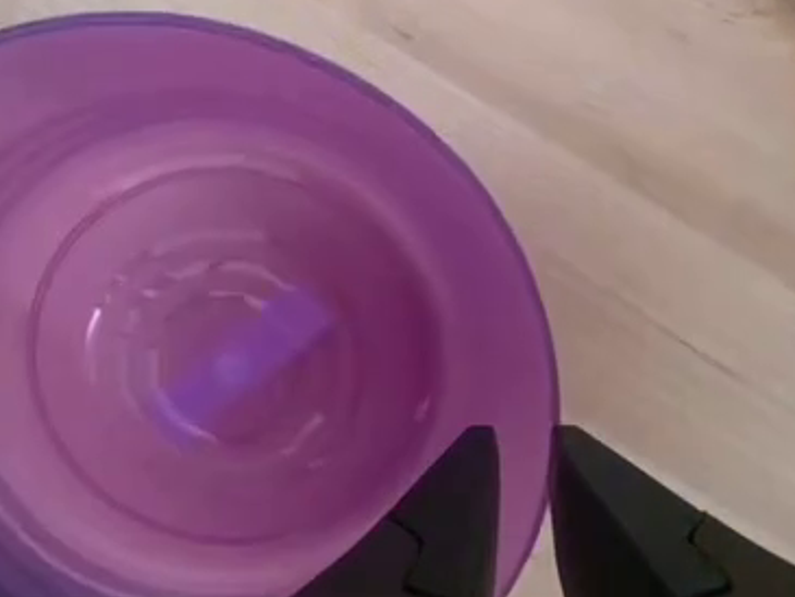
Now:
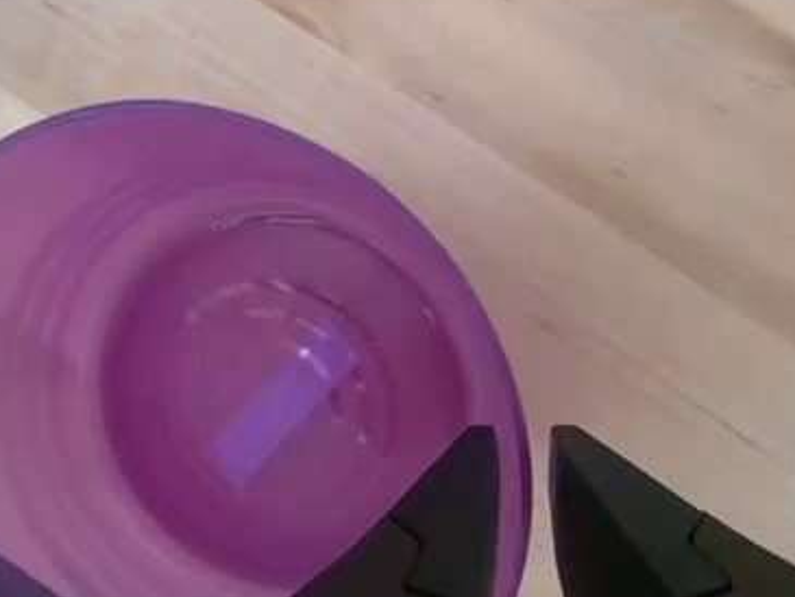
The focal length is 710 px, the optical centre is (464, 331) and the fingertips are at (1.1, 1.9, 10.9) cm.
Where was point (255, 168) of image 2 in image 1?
[226, 97]
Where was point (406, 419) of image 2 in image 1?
[373, 361]
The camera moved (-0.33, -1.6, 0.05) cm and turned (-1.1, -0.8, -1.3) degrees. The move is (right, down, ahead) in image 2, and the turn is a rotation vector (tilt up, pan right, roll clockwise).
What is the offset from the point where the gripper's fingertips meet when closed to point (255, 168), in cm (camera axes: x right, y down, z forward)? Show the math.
In image 1: (226, 97)
Lens distortion: small
Without the rotation = (226, 97) rotated by (1.1, 0.8, 1.3) degrees = (241, 78)
Shift in y = 78 - 168 = -90 px
Pixels from centre = 78 - 331 = -253 px
Depth = (focal length * move down - pixels from centre * move ahead) / shift = (710 * (-1.6) - (-253) * 0.05) / (-90) = (-1136 - (-12.65)) / (-90) = -1123.35 / (-90) = 12.5 cm
Right of the camera = (x - centre x) * depth / focal length = (255 - 464) * 12.5 / 710 = -3.7 cm
Down from the camera = (y - centre y) * depth / focal length = (168 - 331) * 12.5 / 710 = -2.9 cm
Offset = (right, down, depth) - fingertips = (-3.7, -2.9, 12.5) - (1.1, 1.9, 10.9) = (-4.8, -4.8, 1.6) cm
If I closed now, would that point be between the fingertips? no
